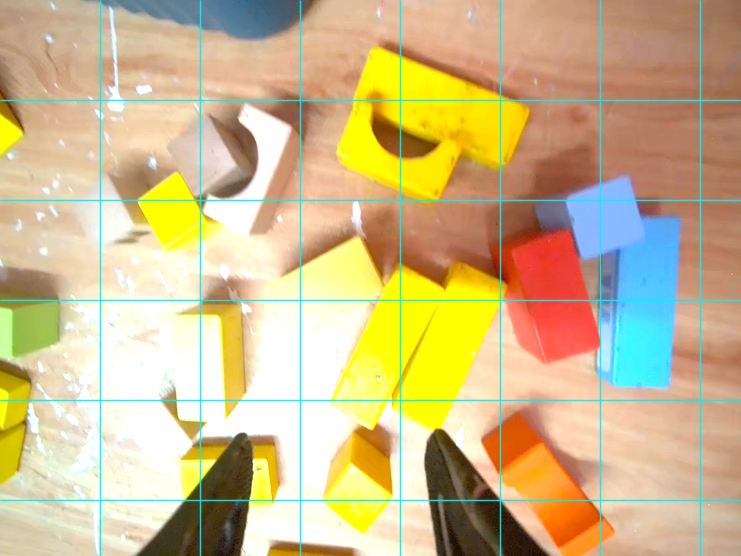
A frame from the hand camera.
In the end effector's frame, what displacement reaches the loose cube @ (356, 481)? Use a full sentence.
The gripper-frame move from the fingertips to the loose cube @ (356, 481) is 0.007 m right, 0.091 m down and 0.047 m forward.
